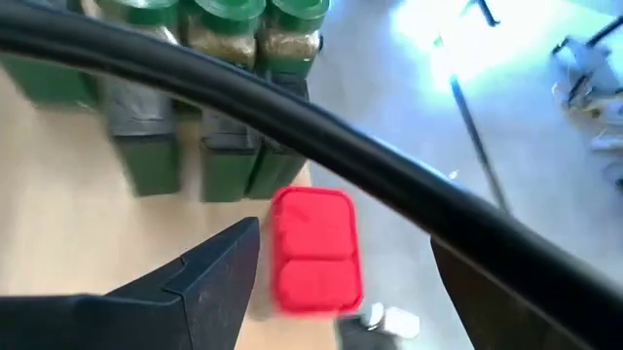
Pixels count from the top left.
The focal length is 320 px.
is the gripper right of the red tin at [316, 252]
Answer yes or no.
Yes
